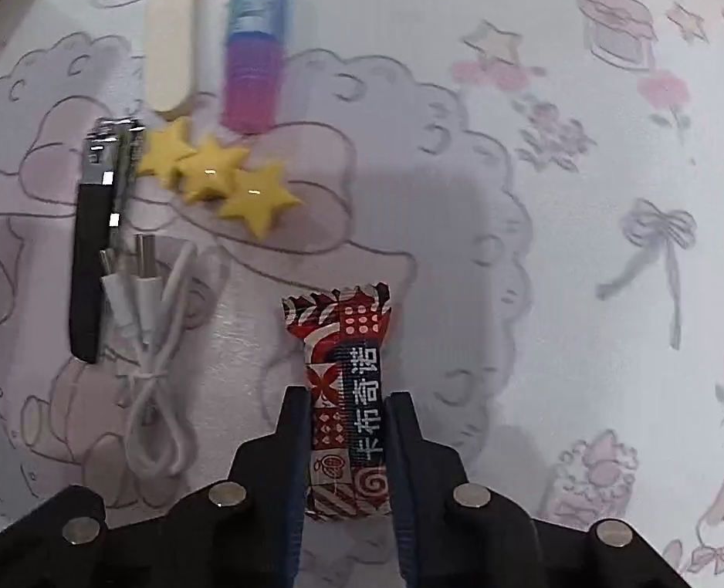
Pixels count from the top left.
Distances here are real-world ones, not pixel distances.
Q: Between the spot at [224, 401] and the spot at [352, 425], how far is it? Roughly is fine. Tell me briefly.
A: Approximately 4 cm.
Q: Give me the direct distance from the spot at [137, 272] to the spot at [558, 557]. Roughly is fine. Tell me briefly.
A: About 13 cm, straight-line.
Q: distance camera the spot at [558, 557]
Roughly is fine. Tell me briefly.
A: 7 cm, roughly.
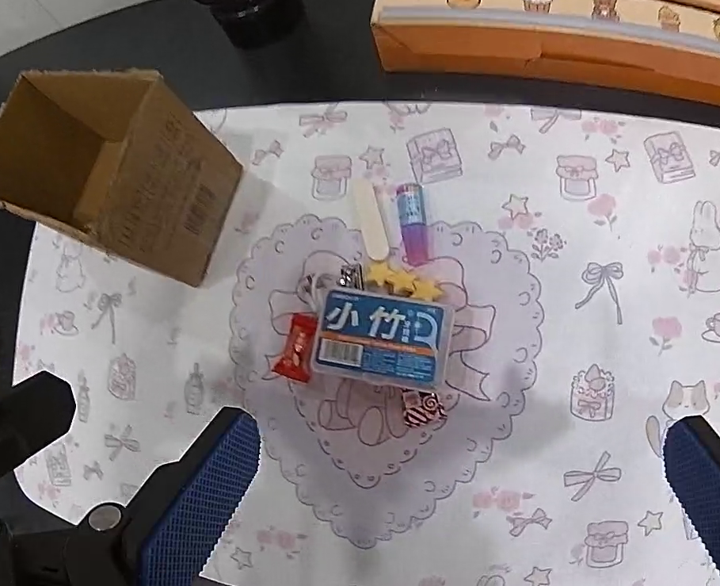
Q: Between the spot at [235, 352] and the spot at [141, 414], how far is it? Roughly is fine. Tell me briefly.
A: Approximately 11 cm.
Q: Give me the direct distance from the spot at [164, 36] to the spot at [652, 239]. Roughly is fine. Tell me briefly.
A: About 52 cm, straight-line.
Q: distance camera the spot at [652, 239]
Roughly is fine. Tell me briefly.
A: 31 cm, roughly.
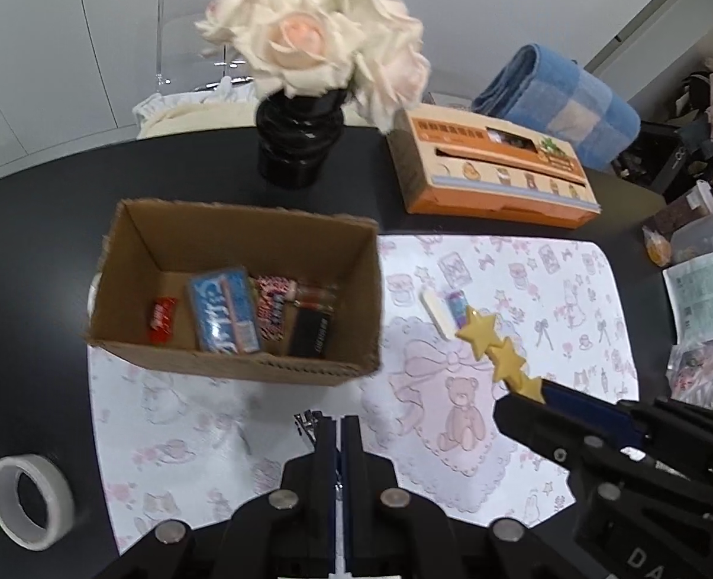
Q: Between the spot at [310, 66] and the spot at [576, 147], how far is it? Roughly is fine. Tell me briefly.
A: Approximately 85 cm.
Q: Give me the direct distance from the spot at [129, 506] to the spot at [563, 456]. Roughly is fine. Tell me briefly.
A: About 36 cm, straight-line.
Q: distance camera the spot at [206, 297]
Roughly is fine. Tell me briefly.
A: 30 cm, roughly.
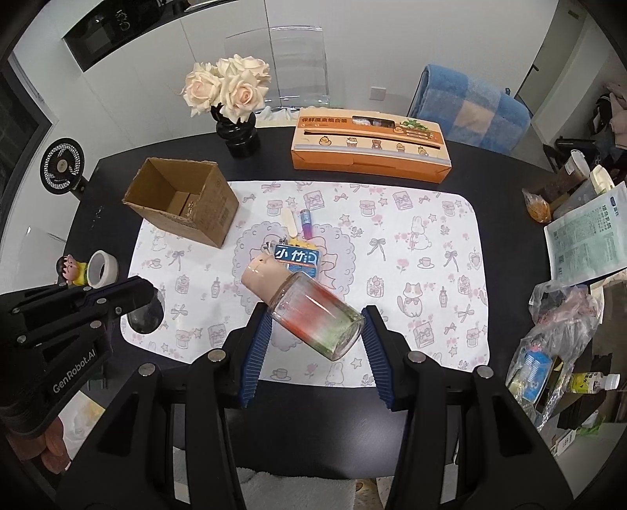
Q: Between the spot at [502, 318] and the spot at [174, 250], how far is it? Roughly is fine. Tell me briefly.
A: Approximately 72 cm.
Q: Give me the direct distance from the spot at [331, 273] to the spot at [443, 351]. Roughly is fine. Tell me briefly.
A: About 26 cm, straight-line.
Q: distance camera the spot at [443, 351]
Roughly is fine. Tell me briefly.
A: 37 cm, roughly.
